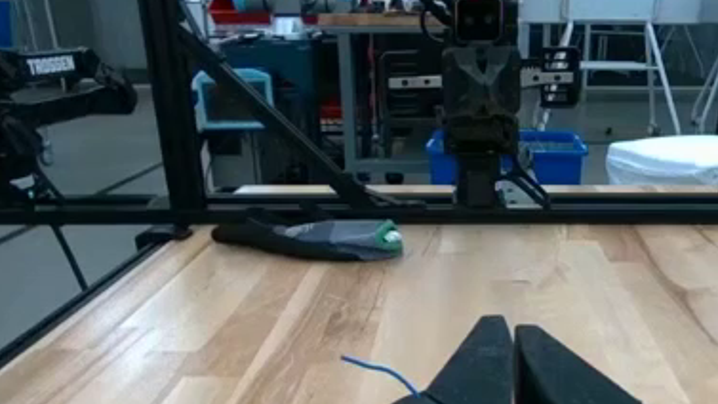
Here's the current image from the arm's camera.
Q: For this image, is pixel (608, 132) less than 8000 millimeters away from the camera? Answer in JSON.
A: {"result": true}
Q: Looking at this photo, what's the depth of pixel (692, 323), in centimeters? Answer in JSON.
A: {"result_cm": 47.4}
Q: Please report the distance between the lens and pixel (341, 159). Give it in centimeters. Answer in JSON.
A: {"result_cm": 280.0}
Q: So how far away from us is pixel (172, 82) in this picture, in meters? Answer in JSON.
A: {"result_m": 0.759}
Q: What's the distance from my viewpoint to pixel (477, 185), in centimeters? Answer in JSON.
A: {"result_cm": 74.1}
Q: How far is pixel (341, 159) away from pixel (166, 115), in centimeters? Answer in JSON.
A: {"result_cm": 203.6}
